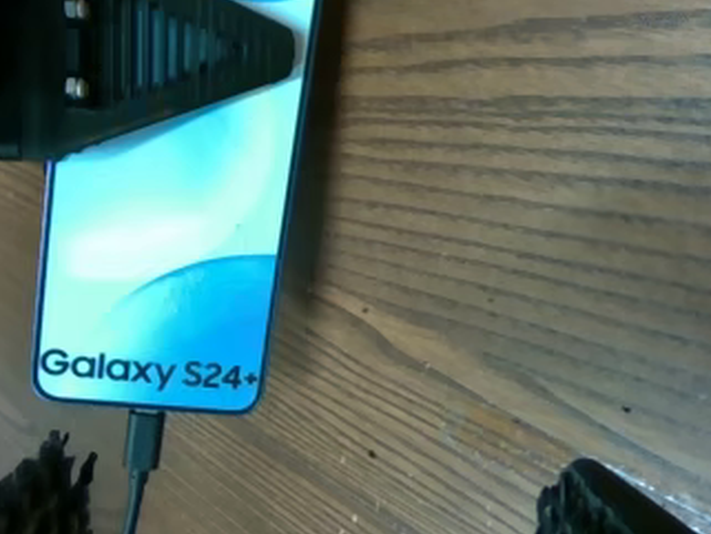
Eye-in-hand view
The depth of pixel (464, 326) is twenty-three centimetres.
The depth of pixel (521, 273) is twenty-one centimetres.
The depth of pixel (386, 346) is twenty-five centimetres.
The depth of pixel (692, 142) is eighteen centimetres.
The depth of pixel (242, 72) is twenty-one centimetres.
